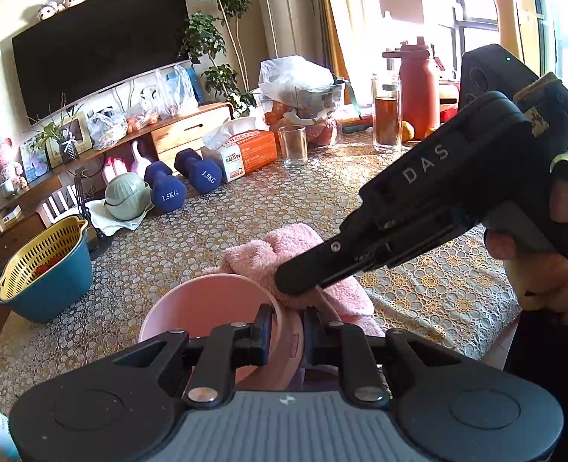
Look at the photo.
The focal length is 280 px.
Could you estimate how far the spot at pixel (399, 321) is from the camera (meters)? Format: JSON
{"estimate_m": 0.22}
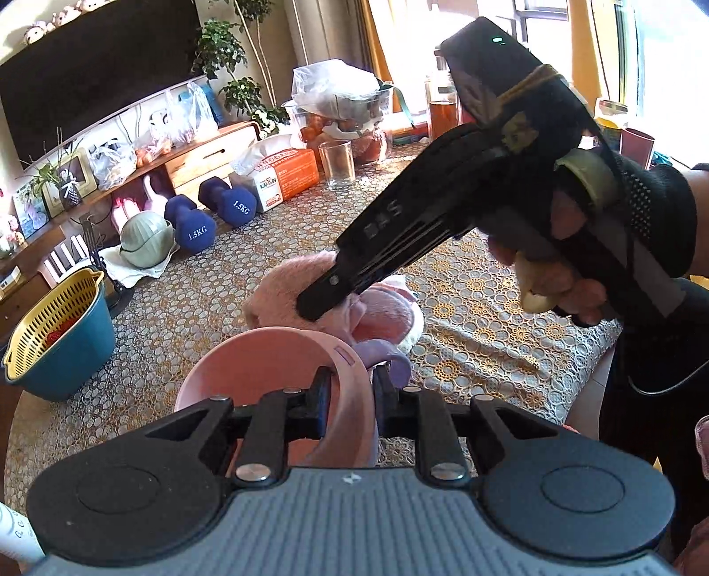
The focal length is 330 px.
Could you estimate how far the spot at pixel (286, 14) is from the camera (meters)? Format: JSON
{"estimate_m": 1.30}
